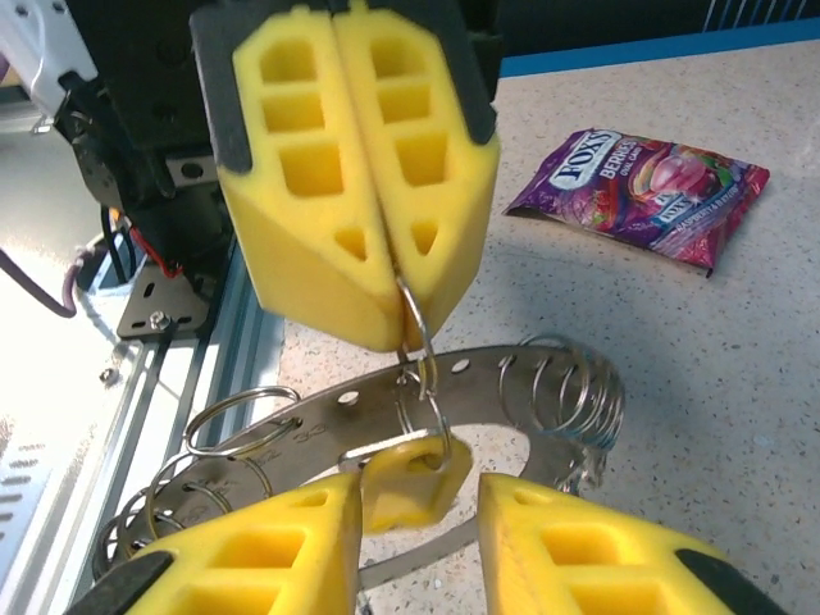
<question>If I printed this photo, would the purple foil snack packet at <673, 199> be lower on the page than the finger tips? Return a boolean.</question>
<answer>False.</answer>
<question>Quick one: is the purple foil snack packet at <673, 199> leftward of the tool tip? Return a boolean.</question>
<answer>False</answer>
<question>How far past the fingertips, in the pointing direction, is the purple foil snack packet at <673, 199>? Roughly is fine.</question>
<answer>29 centimeters.</answer>
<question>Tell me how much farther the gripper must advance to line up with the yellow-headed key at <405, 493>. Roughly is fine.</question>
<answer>1 centimeter.</answer>
